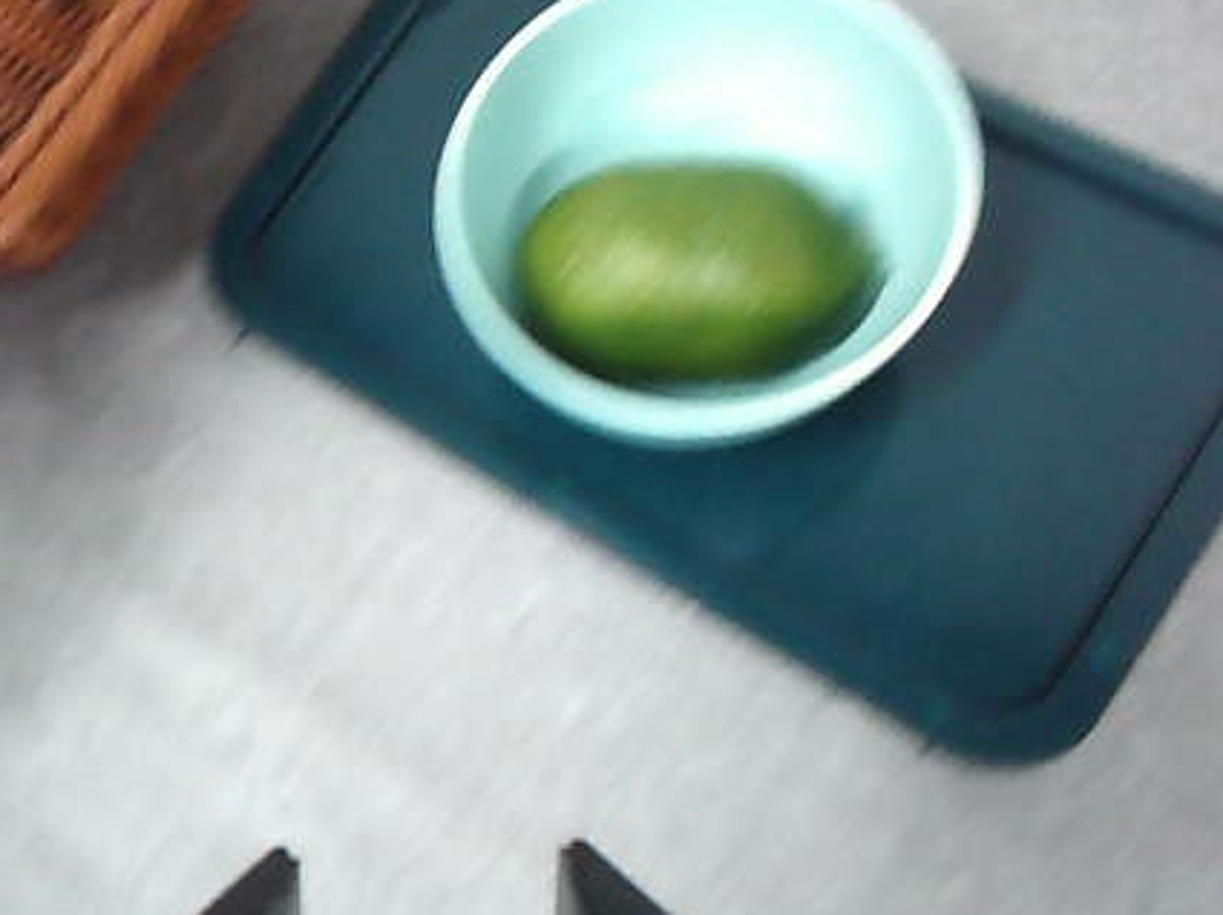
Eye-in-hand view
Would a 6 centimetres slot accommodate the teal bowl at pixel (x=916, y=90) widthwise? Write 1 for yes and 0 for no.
0
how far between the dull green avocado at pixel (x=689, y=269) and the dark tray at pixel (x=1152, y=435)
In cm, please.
approx 12.7 centimetres
